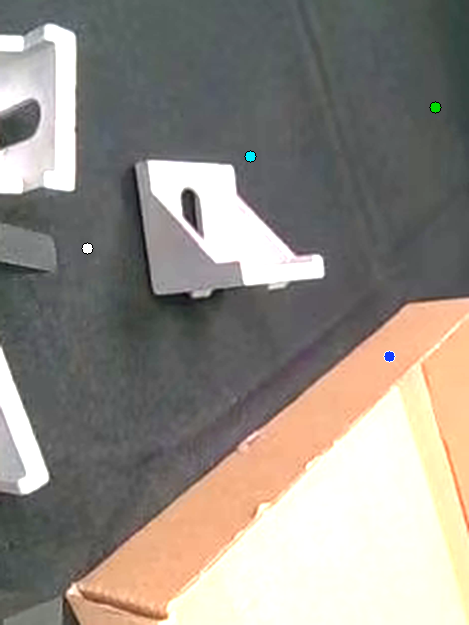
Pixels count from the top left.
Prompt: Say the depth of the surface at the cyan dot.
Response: approx. 28.1 cm

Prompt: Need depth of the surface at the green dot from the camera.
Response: approx. 37.2 cm

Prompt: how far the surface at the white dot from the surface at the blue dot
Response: approx. 12.4 cm

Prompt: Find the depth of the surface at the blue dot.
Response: approx. 29.7 cm

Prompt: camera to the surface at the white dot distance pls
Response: approx. 23.1 cm

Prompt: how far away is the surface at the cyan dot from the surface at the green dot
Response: approx. 13.3 cm

